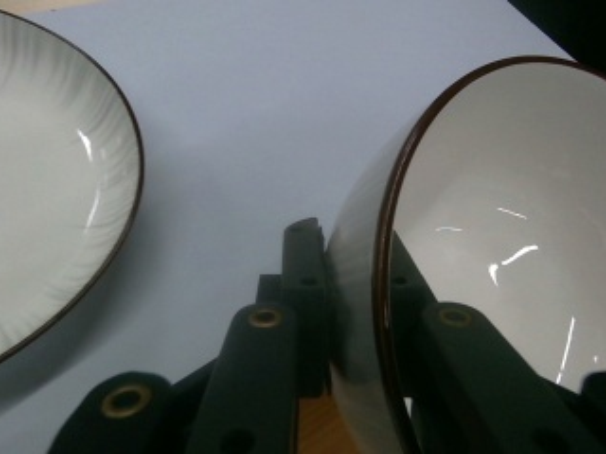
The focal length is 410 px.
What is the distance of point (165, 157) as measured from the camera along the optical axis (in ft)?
0.687

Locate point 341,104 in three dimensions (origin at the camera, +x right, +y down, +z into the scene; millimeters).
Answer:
(25, -79, 265)

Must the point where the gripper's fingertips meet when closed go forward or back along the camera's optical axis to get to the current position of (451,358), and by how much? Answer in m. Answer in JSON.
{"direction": "back", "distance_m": 0.057}

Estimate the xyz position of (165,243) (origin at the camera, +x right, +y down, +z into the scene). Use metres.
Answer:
(-0.063, 0.007, 0.189)

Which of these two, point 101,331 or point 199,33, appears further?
point 199,33

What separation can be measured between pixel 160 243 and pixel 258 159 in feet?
0.234

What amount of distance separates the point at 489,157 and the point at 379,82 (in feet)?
0.614

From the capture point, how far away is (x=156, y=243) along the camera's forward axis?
188 millimetres

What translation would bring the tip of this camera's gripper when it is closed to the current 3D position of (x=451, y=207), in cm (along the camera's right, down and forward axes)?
(3.8, -1.4, 1.5)

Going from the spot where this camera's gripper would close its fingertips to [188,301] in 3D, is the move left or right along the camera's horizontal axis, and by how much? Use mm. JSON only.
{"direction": "left", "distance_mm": 59}

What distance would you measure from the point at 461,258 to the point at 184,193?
13.3 cm

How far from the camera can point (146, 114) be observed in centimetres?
21.7

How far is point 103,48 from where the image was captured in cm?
22.8

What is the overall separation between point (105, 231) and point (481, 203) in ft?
0.471

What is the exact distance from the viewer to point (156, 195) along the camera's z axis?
0.198 m

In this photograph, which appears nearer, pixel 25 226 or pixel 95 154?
pixel 25 226

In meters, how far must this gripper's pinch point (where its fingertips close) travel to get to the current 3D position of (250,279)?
0.088

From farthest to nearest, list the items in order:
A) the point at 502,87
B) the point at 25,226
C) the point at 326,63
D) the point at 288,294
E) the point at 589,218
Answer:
the point at 326,63 → the point at 25,226 → the point at 589,218 → the point at 502,87 → the point at 288,294

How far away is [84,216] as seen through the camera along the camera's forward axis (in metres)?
0.182

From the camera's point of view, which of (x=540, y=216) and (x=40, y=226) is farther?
(x=40, y=226)

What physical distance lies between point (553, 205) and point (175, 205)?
15.7 cm

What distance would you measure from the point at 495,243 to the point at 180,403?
4.33 inches

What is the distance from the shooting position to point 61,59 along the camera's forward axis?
0.192m

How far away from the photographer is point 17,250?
16.8 centimetres

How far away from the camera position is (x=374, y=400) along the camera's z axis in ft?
0.222

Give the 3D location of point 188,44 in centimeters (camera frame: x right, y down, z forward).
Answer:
(-7.0, -11.1, 24.9)

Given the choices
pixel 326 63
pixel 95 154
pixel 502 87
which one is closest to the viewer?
pixel 502 87
